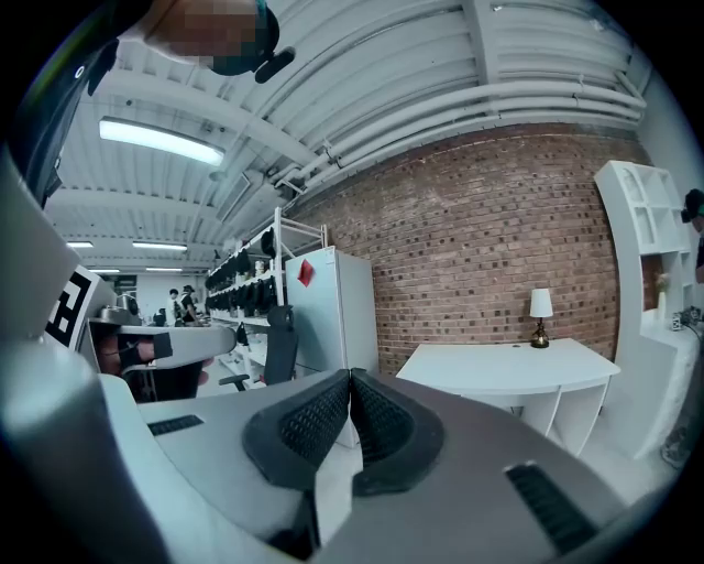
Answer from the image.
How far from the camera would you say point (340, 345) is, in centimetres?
I'd say 99.6cm.

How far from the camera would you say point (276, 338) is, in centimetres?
I'd say 110.3cm.

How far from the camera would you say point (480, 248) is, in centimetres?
I'd say 105.8cm.

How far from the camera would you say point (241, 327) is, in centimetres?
I'd say 165.2cm.

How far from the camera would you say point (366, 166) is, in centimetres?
I'd say 157.0cm.

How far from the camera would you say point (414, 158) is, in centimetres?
I'd say 130.0cm.

